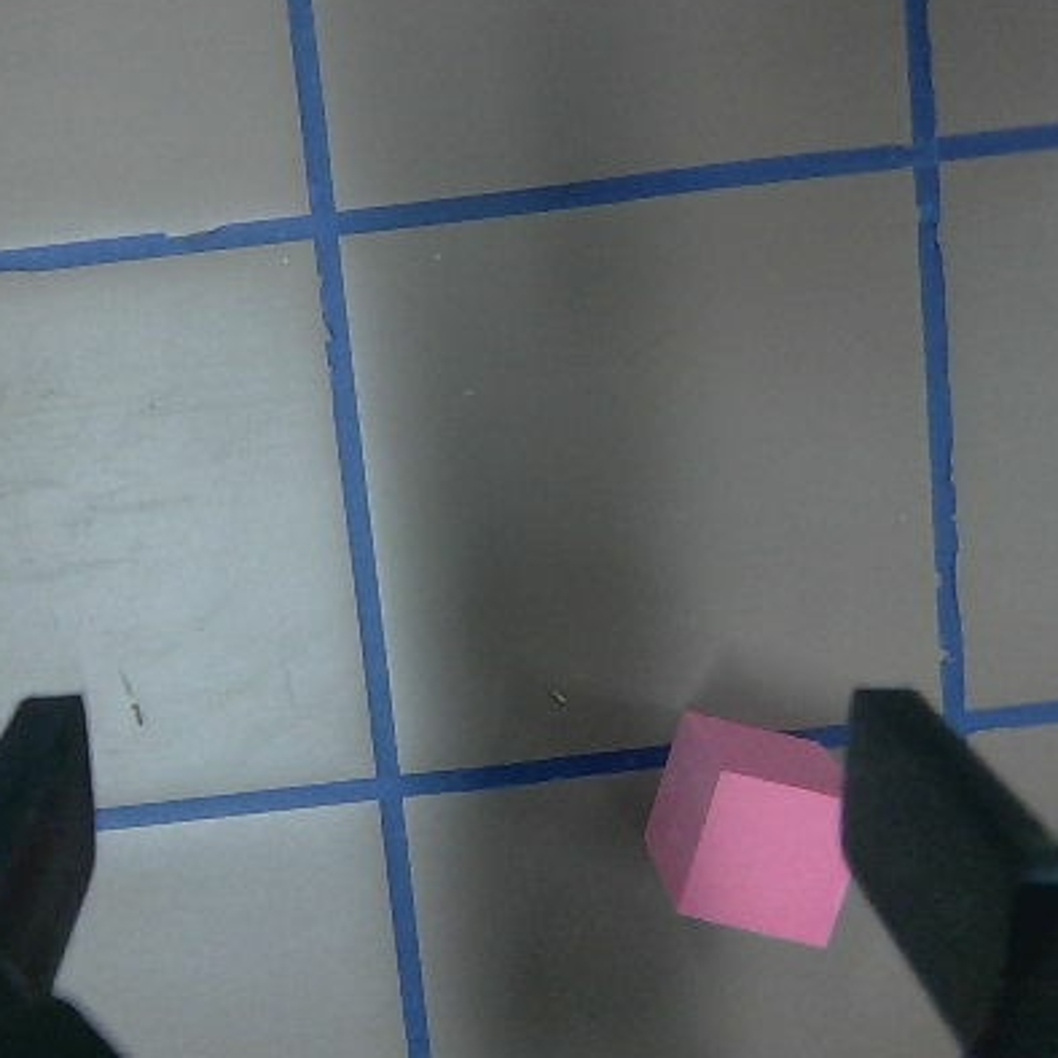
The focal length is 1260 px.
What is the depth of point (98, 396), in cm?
50.8
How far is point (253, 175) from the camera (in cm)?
49.6
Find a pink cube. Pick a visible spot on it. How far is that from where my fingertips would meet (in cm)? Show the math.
Where the fingertips would meet: at (466, 717), depth ≈ 15.9 cm
Pink cube: at (745, 847), depth ≈ 47.1 cm
Ahead = object depth − fingertip depth = 47.1 − 15.9 = 31.2 cm
Right of the fingertips ≈ 12.7 cm
Down from the fingertips ≈ 12.5 cm
Total distance = √(ahead² + right² + down²) = √(31.2² + 12.7² + 12.5²) = 35.9 cm
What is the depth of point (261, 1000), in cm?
54.3
